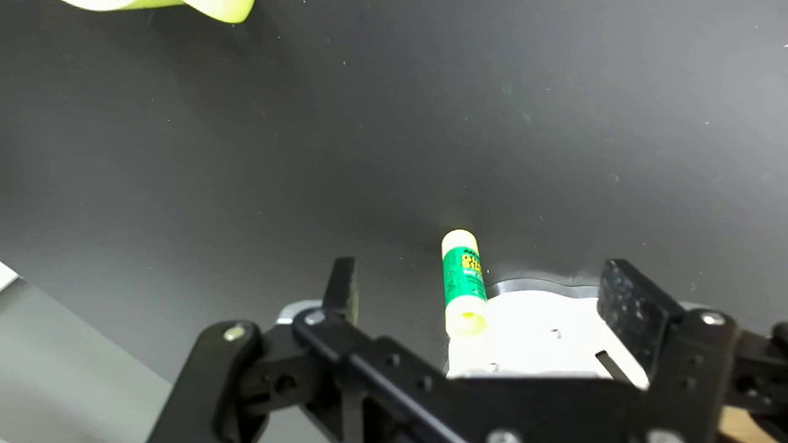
Input: open gripper how much for the glue stick? Report lengths in meters.
Output: Roughly 0.028 m
Input: depth of the glue stick
Report lengths in meters.
Output: Roughly 0.324 m
